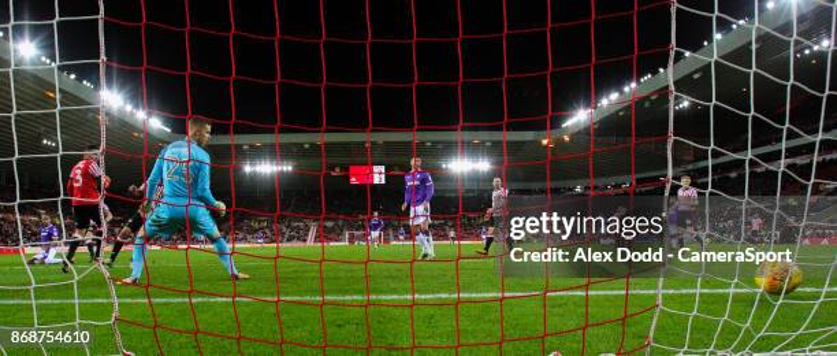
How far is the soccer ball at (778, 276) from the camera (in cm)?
453.1
